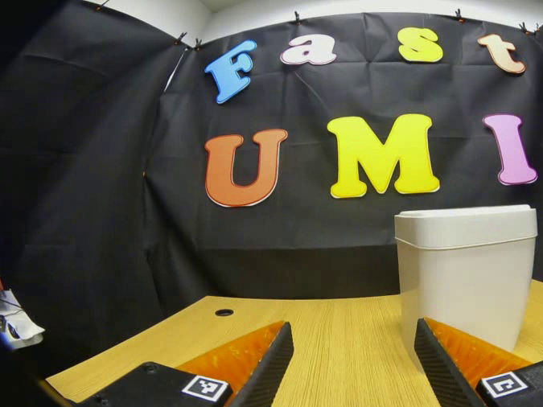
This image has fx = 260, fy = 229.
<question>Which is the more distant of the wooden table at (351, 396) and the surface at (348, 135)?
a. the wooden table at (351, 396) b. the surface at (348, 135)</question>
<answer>b</answer>
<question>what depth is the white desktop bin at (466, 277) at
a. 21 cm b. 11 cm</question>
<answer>a</answer>
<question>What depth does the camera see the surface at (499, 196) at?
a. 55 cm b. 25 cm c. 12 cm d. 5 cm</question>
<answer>a</answer>
